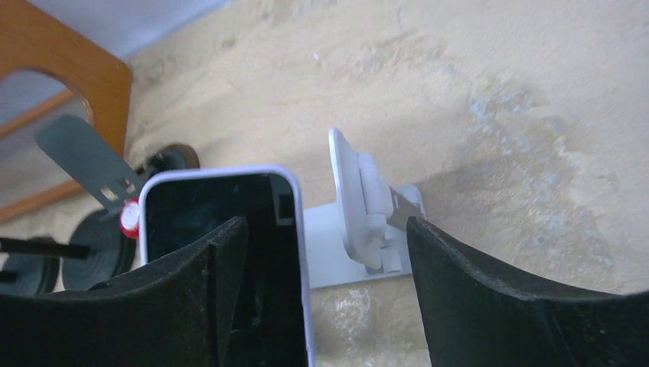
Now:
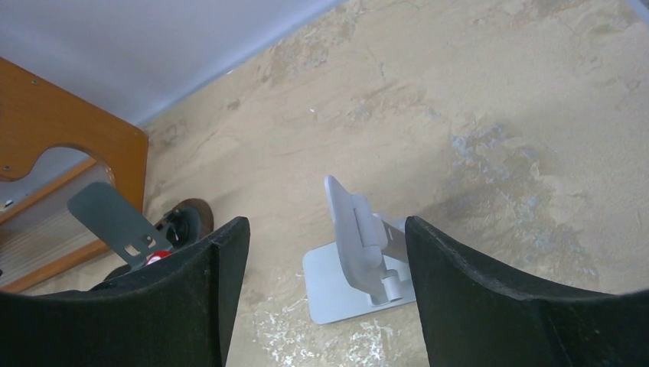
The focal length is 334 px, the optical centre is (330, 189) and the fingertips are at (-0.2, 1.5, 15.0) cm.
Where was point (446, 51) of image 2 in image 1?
[475, 1]
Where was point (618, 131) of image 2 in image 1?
out of view
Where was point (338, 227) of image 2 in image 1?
[341, 192]
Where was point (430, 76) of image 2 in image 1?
[454, 28]
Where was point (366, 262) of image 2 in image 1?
[368, 232]
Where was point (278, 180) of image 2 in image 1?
[274, 131]
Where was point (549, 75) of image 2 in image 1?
[592, 37]
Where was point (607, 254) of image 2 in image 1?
[626, 244]
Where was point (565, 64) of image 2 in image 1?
[613, 26]
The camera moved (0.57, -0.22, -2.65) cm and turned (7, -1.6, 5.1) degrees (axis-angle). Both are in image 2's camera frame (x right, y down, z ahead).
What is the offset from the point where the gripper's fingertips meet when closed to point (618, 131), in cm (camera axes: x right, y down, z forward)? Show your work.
Match in image 1: out of view, so can't triangulate
Depth by eye: about 23.3 cm
Right of the camera: about 20.4 cm
Down from the camera: about -4.1 cm
From the fingertips = (right, down, depth) - fingertips = (20.4, -4.1, 23.3) - (-0.2, 1.5, 15.0) = (20.6, -5.6, 8.3) cm
Is that point where the fingertips would close? no
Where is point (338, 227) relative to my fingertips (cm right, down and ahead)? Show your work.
Match in image 1: (341, 192)
Lens distortion: small
Corrected for the turn = (341, 192) rotated by (-7, 1.6, -5.1) degrees = (353, 232)
Disparity in x = 353 - 338 = 15 px
Pixels from centre = 353 - 330 = 23 px
Depth = (focal length * move right - pixels from centre * move ahead) / disparity = (334 * 0.57 - 23 * (-2.65)) / 15 = (190.38 - (-60.95)) / 15 = 251.33 / 15 = 16.8 cm
Right of the camera = (x - centre x) * depth / focal length = (338 - 330) * 16.8 / 334 = 0.4 cm
Down from the camera = (y - centre y) * depth / focal length = (227 - 189) * 16.8 / 334 = 1.9 cm
From the fingertips = (right, down, depth) - fingertips = (0.4, 1.9, 16.8) - (-0.2, 1.5, 15.0) = (0.6, 0.4, 1.8) cm
Is that point where the fingertips would close? maybe
